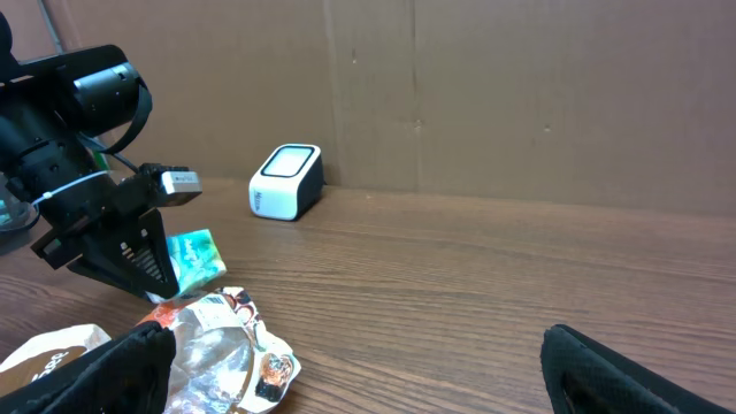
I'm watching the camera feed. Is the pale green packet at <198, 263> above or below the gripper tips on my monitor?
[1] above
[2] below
1
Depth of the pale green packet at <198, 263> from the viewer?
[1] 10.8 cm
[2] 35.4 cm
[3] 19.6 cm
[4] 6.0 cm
2
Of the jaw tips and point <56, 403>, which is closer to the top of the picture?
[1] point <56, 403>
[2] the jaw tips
2
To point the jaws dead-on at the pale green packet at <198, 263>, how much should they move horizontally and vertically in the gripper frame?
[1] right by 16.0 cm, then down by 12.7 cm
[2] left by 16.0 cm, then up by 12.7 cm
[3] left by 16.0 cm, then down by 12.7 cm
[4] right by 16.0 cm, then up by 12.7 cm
3
